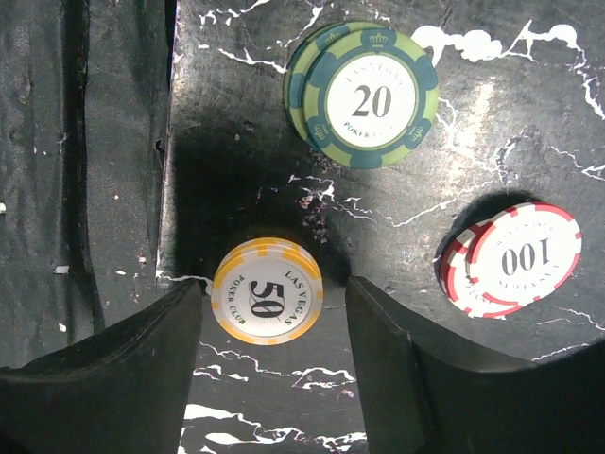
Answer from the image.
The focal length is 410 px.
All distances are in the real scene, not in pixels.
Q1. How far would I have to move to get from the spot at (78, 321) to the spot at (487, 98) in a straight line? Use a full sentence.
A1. As the crow flies, the spot at (78, 321) to the spot at (487, 98) is 0.17m.

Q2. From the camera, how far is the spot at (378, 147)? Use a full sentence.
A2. Seen from the camera, the spot at (378, 147) lies at a depth of 0.13m.

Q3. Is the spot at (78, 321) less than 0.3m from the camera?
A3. Yes

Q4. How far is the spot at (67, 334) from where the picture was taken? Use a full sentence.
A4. The spot at (67, 334) lies at roughly 0.16m from the camera.

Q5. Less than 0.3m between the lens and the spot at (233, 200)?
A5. Yes

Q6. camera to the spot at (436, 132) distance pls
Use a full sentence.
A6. The spot at (436, 132) is at a depth of 0.14m.

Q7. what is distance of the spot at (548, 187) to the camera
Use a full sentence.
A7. The image puts the spot at (548, 187) at a depth of 0.15m.

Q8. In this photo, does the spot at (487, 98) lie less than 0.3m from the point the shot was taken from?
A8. Yes

